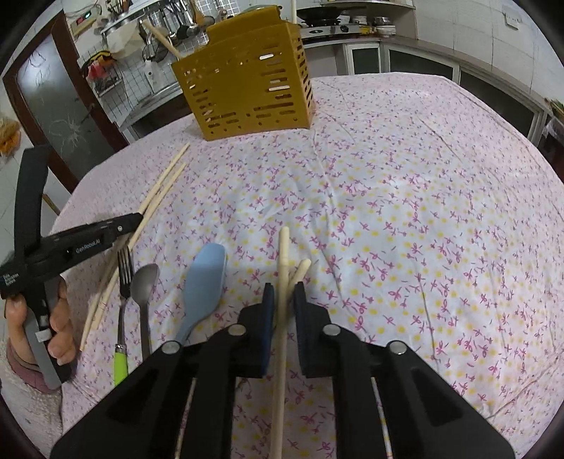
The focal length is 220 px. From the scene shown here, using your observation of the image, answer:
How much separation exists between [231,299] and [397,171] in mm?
165

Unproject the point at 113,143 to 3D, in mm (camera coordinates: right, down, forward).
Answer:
(-1172, -612, 1071)

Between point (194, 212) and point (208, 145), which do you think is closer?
point (194, 212)

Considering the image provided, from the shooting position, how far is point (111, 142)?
3.463 ft

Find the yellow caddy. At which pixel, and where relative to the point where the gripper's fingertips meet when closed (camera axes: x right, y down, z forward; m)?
(247, 81), offset (-0.041, -0.205, 0.071)

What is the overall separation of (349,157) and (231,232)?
0.124 meters

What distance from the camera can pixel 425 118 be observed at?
202 millimetres

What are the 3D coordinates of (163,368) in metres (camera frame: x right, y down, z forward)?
(-0.036, 0.041, 0.048)

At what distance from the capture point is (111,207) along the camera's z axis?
0.254 m

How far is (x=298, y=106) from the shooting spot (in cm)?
21.8

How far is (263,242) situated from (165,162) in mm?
233

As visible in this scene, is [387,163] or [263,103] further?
[263,103]

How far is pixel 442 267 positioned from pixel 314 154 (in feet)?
0.491

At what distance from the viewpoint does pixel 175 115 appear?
82.0 centimetres

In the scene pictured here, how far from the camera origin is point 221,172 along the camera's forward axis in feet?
0.713

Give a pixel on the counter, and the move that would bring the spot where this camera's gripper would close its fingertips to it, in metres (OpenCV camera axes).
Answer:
(405, 212), offset (0.087, -0.050, 0.009)

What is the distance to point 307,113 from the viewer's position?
223 millimetres

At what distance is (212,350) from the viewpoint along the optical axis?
6.0 cm

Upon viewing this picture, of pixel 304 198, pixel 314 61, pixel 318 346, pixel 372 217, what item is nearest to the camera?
pixel 318 346

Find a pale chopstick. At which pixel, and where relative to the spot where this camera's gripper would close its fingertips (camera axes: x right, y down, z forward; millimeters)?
(283, 275), offset (-1, -10, -2)
